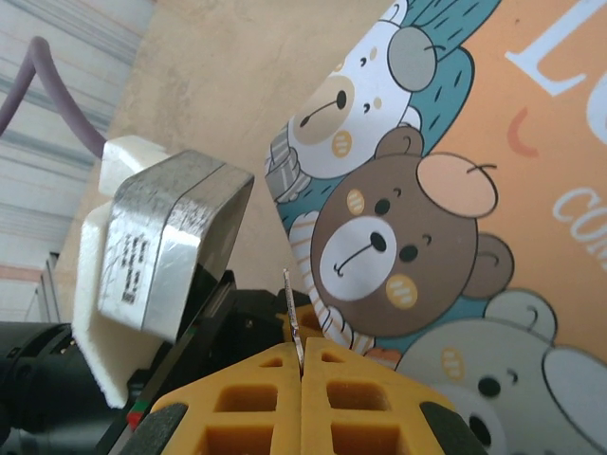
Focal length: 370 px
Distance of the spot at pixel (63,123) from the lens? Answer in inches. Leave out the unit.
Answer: 22.8
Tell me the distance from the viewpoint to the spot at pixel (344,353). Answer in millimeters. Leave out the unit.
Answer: 84
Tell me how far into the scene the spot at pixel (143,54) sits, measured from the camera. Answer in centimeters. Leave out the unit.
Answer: 52.2
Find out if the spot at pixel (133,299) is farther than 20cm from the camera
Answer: No.
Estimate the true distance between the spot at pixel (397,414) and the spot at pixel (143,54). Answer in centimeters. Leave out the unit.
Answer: 59.0
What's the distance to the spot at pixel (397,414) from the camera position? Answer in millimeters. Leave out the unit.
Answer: 61
